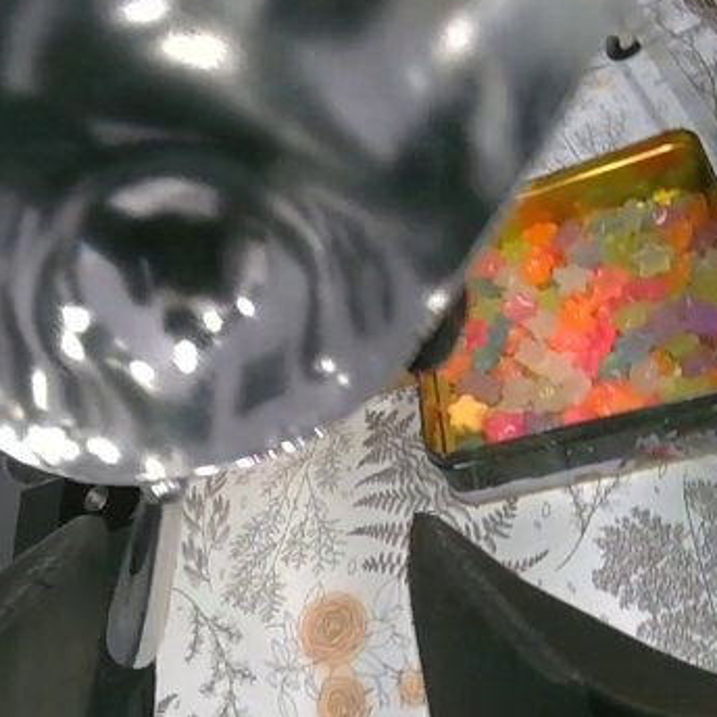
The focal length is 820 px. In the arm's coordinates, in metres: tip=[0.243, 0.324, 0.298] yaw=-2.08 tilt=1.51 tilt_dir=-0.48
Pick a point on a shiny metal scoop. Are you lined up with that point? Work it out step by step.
Shiny metal scoop: pixel (230, 146)
Going straight down, the gripper lands at: (257, 533)
Gap right in the picture ≈ 0.033 m (measured in the arm's xy plane; from this camera angle, the point appears left of the landing spot)
Gap up in the picture ≈ 0.001 m
Picture right, in the arm's axes = (cos(yaw), sin(yaw)) = (cos(-2.08), sin(-2.08)) = (-0.487, -0.873)
Picture up, in the arm's axes = (-sin(yaw), cos(yaw)) = (0.873, -0.487)
Move = gap right * picture right + gap up * picture up = 0.033 * (-0.487, -0.873) + 0.001 * (0.873, -0.487) = (-0.015, -0.029) m
Goal = tip + move = (0.243, 0.324) + (-0.015, -0.029) = (0.228, 0.295) m
Distance to move = sqrt((-0.015)^2 + (-0.029)^2) = 0.033 m
Lined up (within 0.02 m)? 0.033 >= 0.02, so no
